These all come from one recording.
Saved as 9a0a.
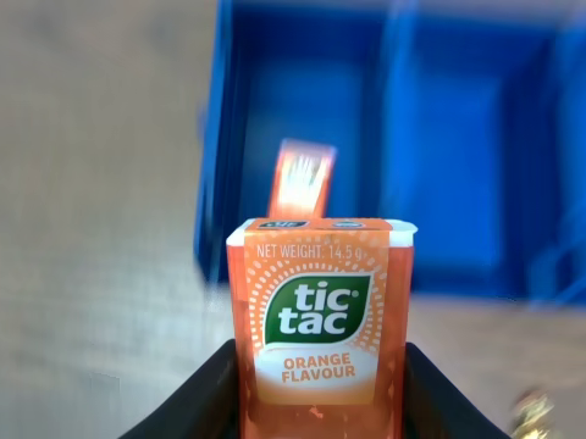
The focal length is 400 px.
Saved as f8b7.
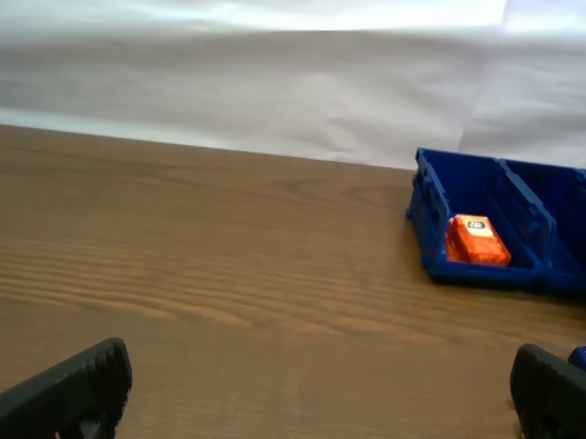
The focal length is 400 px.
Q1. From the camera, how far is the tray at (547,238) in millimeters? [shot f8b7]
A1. 344

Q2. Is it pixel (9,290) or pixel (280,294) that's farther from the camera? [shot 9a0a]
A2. pixel (9,290)

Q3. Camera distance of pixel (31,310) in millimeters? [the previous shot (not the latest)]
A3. 259

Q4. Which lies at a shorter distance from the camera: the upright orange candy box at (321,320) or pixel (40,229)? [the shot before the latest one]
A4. upright orange candy box at (321,320)

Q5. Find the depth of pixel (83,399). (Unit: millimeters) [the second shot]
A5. 85

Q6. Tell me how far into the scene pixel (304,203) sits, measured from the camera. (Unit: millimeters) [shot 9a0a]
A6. 216

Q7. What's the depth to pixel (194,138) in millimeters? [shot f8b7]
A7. 620

